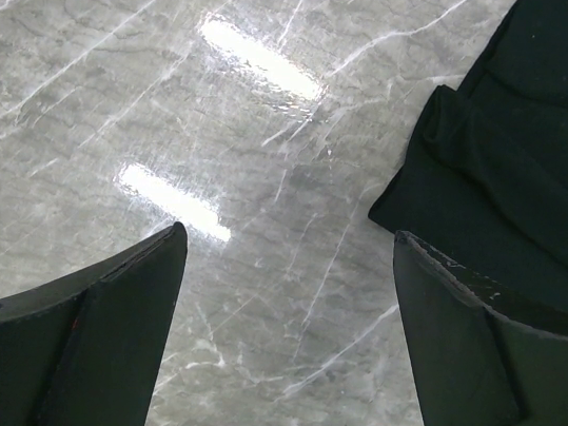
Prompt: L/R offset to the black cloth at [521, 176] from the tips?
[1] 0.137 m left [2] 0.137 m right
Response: 2

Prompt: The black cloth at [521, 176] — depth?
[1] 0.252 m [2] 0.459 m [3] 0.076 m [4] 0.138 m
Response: 1

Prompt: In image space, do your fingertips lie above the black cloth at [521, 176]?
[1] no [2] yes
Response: 1

